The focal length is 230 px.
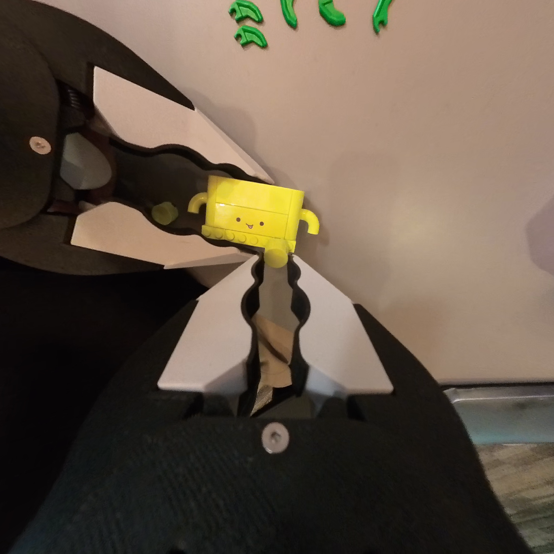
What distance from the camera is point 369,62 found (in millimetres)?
140

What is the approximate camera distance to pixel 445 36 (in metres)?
0.132

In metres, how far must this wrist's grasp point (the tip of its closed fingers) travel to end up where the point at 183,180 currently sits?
0.100

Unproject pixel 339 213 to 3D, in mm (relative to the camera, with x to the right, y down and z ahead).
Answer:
(50, -50, 185)

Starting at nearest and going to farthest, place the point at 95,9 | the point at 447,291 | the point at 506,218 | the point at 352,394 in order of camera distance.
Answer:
1. the point at 352,394
2. the point at 95,9
3. the point at 506,218
4. the point at 447,291

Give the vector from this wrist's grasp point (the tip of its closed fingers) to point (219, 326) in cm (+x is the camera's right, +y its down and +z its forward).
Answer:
(-2.0, 3.2, -7.0)

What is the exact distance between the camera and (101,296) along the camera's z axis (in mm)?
172

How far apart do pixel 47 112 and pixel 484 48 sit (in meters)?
0.221

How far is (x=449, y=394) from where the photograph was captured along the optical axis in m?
0.261

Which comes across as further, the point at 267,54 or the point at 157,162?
the point at 157,162

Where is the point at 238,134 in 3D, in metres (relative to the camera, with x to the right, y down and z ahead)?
(-0.027, -0.101, 0.164)

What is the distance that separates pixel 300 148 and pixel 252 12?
0.243 ft

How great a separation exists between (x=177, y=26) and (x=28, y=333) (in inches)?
7.88

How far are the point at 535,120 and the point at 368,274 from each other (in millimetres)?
141

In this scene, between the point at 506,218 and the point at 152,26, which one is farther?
the point at 506,218

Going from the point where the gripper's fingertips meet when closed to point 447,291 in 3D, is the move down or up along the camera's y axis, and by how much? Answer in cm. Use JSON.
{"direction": "down", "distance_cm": 2.8}

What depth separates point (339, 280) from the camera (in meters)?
0.215

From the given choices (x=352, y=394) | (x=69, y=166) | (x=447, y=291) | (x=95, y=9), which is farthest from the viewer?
(x=447, y=291)

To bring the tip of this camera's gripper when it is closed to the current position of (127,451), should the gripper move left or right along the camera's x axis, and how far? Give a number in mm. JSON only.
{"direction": "left", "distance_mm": 33}

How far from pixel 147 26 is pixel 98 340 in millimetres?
200

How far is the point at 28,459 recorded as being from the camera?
116mm

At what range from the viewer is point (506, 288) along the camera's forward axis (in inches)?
8.08

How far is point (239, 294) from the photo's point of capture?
98 millimetres

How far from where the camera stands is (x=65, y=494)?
45mm

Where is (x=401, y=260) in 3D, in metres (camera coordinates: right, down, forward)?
(0.108, -0.014, 0.200)

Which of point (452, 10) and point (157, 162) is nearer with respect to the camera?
point (452, 10)

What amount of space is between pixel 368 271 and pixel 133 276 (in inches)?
8.00
